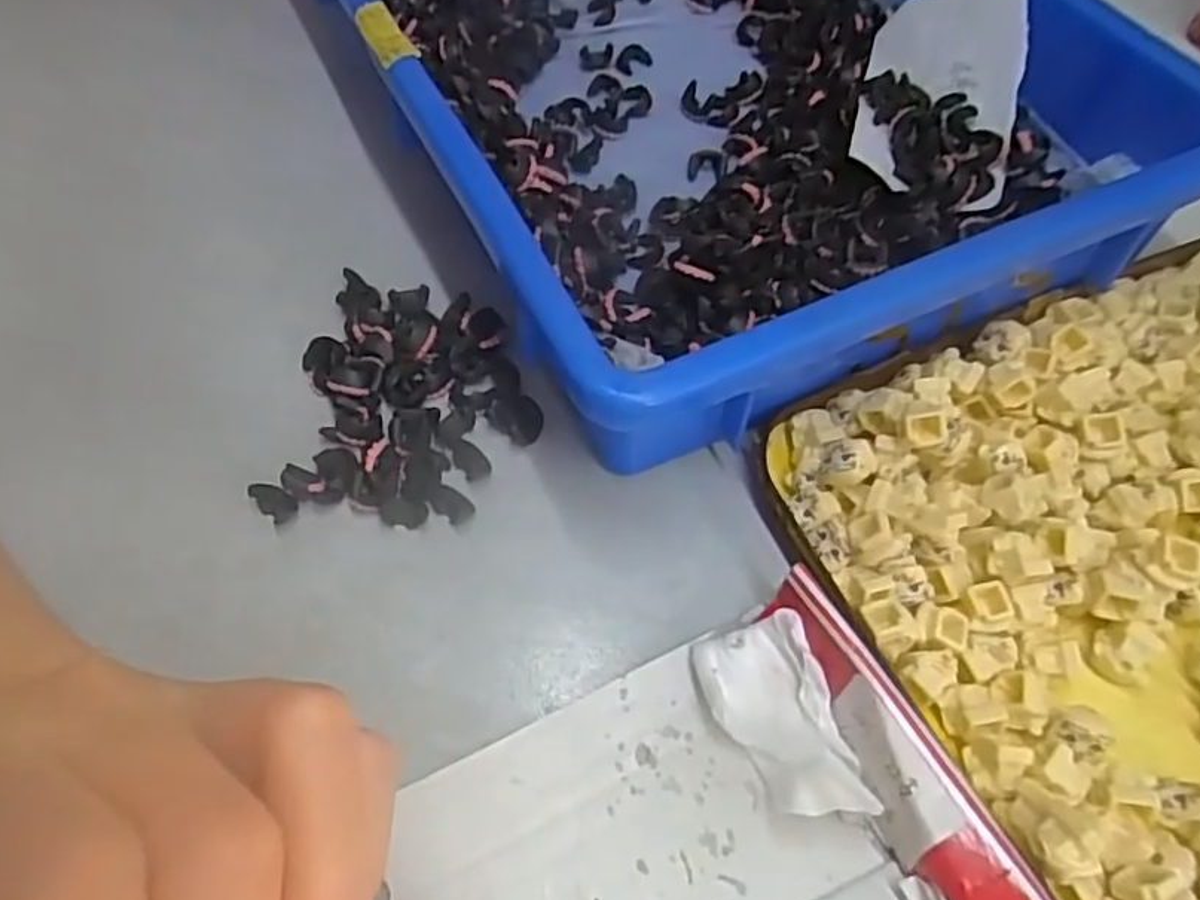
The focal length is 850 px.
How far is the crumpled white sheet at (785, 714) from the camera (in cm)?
22.6
